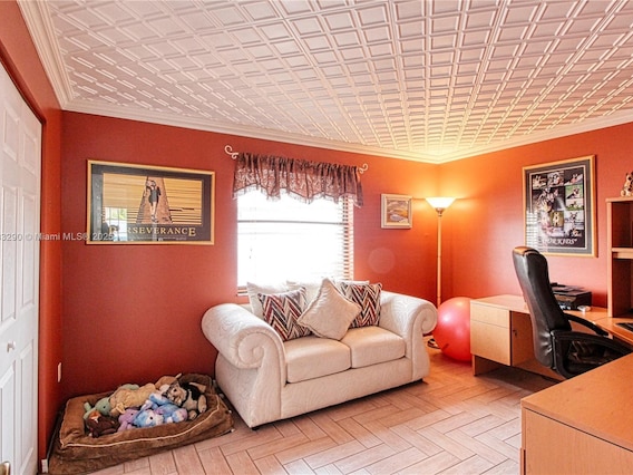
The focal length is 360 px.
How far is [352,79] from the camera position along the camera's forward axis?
233 cm

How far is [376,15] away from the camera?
164cm

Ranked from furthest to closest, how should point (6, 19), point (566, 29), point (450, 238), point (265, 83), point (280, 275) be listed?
1. point (450, 238)
2. point (280, 275)
3. point (265, 83)
4. point (566, 29)
5. point (6, 19)

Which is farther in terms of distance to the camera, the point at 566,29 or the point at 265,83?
the point at 265,83

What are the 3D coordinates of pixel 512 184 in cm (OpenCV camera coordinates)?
(208, -56, 372)

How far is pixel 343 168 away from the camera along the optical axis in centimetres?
385

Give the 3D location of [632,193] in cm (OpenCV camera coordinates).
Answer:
(232, -32, 254)

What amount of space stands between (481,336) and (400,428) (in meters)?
1.29

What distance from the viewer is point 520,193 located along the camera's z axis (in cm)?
363

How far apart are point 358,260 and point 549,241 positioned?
1.90 m

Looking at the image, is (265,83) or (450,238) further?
(450,238)

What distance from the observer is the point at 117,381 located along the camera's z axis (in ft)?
9.41

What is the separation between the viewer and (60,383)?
106 inches

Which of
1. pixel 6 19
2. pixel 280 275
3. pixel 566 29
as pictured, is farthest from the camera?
pixel 280 275

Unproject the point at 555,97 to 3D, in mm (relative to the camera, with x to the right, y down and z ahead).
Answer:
(1759, -1027, 2564)

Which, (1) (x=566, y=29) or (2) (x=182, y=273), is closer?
(1) (x=566, y=29)

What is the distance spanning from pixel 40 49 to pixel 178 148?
130 centimetres

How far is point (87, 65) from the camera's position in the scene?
216 centimetres

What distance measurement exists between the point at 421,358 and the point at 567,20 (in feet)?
8.41

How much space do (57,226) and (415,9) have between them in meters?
2.61

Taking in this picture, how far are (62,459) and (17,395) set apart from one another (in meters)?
0.67

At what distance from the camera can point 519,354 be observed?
3052 millimetres

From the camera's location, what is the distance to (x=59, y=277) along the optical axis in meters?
2.63
